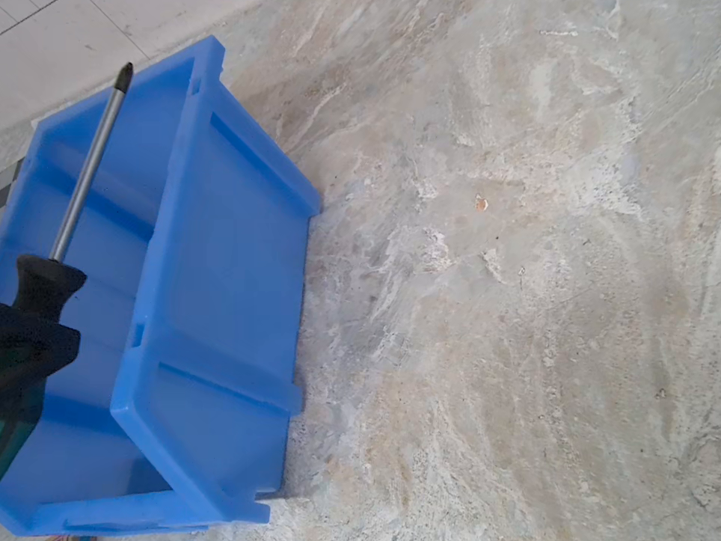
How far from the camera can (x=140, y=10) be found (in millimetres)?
635

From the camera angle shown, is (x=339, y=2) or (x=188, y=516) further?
(x=339, y=2)

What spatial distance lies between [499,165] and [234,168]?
0.158 metres

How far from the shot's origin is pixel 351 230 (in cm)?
35.7

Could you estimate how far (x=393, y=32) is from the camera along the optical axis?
0.427 metres

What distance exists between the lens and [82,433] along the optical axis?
0.353 meters

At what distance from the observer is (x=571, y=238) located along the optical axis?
0.264 m

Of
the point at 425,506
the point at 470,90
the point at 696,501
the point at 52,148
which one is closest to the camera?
the point at 696,501

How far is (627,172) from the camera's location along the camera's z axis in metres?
0.262

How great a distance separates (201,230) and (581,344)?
20.2 centimetres

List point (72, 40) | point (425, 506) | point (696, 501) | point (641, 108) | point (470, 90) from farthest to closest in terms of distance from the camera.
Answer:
point (72, 40) → point (470, 90) → point (641, 108) → point (425, 506) → point (696, 501)

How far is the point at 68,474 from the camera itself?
0.338 meters

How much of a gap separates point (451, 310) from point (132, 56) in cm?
57.3

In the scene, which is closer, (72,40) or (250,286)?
(250,286)

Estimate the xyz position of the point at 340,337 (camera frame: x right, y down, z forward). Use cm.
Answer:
(-1.0, 4.1, 32.2)

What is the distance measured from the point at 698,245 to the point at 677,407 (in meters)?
0.078

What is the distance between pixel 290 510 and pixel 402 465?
0.238 ft

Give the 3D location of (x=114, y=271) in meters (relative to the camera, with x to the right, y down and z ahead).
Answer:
(-0.170, 0.003, 0.399)

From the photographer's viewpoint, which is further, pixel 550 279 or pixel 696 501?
pixel 550 279

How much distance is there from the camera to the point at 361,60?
0.434m

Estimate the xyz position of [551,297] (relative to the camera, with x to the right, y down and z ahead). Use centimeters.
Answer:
(10.3, 1.4, 25.7)

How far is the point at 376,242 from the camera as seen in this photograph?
0.340m

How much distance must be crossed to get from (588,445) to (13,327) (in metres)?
0.263
